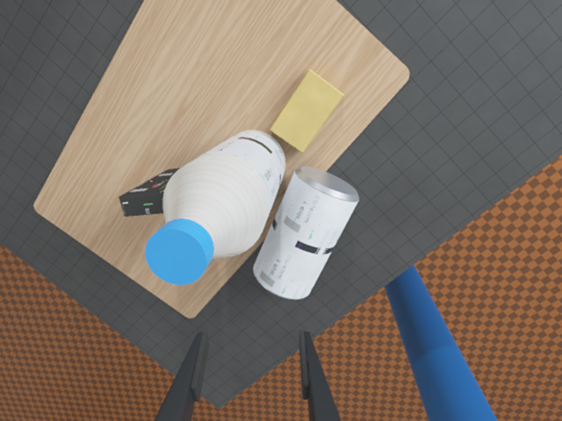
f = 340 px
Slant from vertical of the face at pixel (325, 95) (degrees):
90
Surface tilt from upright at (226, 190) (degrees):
27
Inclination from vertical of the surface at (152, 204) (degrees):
90
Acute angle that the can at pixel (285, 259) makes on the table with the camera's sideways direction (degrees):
68
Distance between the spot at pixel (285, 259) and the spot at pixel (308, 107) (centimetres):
14
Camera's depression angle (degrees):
69
